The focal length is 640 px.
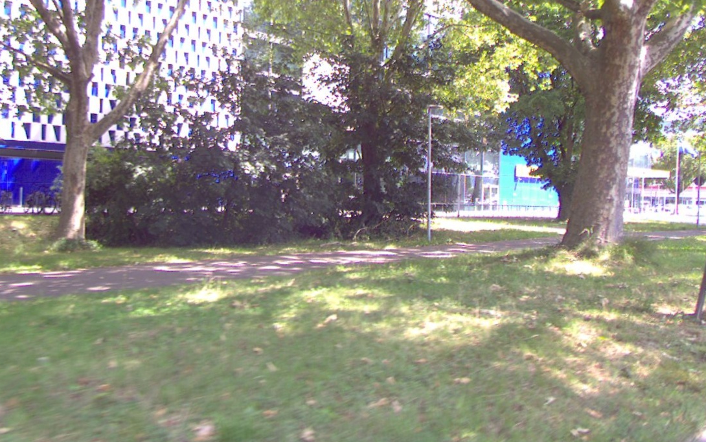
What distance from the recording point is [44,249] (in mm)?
17756

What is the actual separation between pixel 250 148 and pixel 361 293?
44.9 ft

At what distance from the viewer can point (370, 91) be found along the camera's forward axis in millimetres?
23712

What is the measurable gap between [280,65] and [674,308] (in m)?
16.4

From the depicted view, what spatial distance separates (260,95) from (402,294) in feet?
49.9

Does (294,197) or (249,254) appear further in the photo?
(294,197)

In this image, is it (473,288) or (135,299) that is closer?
(135,299)

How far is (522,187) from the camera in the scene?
61285 mm

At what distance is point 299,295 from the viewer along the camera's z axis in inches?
311

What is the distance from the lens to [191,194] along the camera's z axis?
20527 millimetres

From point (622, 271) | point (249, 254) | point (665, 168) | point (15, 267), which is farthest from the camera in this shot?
point (665, 168)

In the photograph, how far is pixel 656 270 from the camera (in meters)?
10.5

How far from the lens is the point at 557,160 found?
4464 centimetres

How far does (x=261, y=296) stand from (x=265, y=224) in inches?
502

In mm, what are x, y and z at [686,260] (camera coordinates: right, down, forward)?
(5758, 642, 11991)

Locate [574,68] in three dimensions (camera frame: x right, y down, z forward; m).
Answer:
(4.00, -2.68, 12.18)

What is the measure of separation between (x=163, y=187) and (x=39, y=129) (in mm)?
12244

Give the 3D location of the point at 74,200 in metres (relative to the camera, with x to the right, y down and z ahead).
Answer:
(-8.25, -0.57, 18.30)

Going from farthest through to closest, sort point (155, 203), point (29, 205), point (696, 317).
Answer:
point (29, 205)
point (155, 203)
point (696, 317)

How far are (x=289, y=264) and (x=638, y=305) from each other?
7883 millimetres

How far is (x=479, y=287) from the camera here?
27.2 ft

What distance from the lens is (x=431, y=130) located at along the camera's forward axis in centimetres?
2234

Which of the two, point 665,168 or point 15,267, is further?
point 665,168
